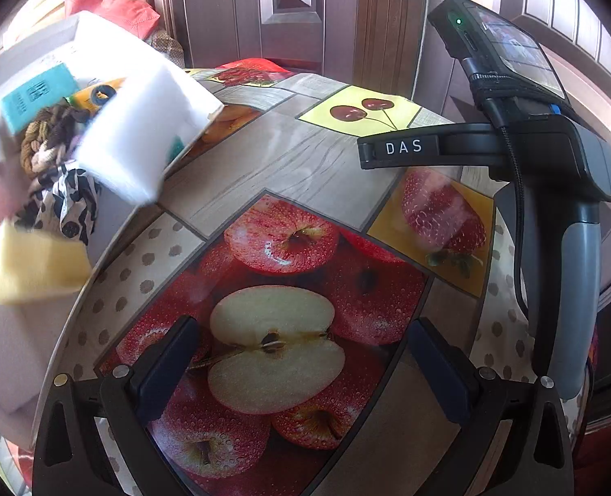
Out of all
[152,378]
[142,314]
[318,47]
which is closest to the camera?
[152,378]

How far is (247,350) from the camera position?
0.345 ft

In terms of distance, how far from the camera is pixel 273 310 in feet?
0.39

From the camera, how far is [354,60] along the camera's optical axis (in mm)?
414

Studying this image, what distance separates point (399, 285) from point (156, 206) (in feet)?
0.55

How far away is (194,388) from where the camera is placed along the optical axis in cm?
9.3

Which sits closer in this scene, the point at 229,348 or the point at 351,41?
the point at 229,348

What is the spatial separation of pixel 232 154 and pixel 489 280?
212mm

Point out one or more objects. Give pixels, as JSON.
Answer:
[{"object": "black-spotted white cloth", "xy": [69, 201]}, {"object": "white sponge block", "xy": [140, 128]}, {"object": "teal sponge", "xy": [35, 94]}, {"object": "braided brown cord", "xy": [43, 149]}, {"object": "white box", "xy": [6, 352]}, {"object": "yellow sponge", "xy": [31, 266]}]

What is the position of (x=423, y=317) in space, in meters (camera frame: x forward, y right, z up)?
(0.103, 0.054, -0.032)

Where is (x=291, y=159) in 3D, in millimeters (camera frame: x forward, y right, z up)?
(186, -10, 68)

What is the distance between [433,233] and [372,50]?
1.465 ft

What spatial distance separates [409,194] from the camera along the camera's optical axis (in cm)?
16.6

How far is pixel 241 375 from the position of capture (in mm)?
98

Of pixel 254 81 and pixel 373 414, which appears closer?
pixel 373 414

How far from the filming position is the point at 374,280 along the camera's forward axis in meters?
0.13

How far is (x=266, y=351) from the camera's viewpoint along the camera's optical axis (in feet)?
0.35

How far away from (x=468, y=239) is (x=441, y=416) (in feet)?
0.37
